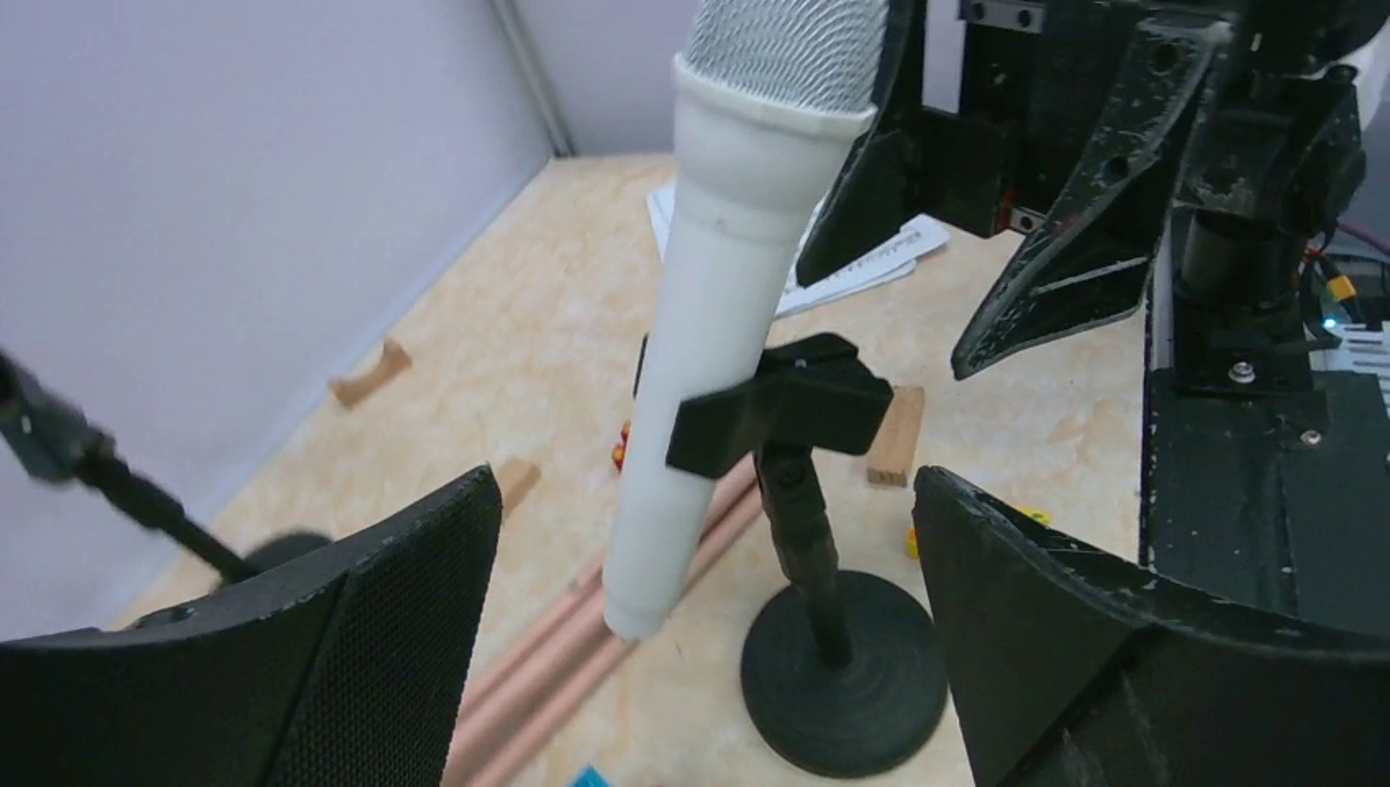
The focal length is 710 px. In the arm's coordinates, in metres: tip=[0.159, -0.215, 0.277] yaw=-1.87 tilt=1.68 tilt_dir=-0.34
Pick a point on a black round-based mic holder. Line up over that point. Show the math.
Black round-based mic holder: pixel (846, 720)
Spot straight below the gripper: below the image
Offset right in the image ≈ -0.005 m
Offset up in the image ≈ 0.048 m
Image right, in the arm's axes = (cos(yaw), sin(yaw)) = (cos(-1.87), sin(-1.87)) = (-0.295, -0.956)
Image up, in the arm's axes = (-sin(yaw), cos(yaw)) = (0.956, -0.295)
Move = offset right · image right + offset up · image up = -0.005 · (-0.295, -0.956) + 0.048 · (0.956, -0.295) = (0.047, -0.009) m
New position = tip + move = (0.159, -0.215) + (0.047, -0.009) = (0.206, -0.224) m
Distance to move = √(0.047² + (-0.009)²) = 0.048 m
Lined up to begin with (within 0.02 m)? 0.048 ≥ 0.02, so no
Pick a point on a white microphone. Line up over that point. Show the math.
White microphone: pixel (779, 58)
Spot straight below the gripper: below the image
Offset right in the image ≈ 0.035 m
Offset up in the image ≈ 0.064 m
Image right, in the arm's axes = (cos(yaw), sin(yaw)) = (cos(-1.87), sin(-1.87)) = (-0.295, -0.956)
Image up, in the arm's axes = (-sin(yaw), cos(yaw)) = (0.956, -0.295)
Move = offset right · image right + offset up · image up = 0.035 · (-0.295, -0.956) + 0.064 · (0.956, -0.295) = (0.051, -0.052) m
New position = tip + move = (0.159, -0.215) + (0.051, -0.052) = (0.210, -0.267) m
Distance to move = √(0.051² + (-0.052)²) = 0.073 m
Lined up to begin with (within 0.02 m)? 0.073 ≥ 0.02, so no
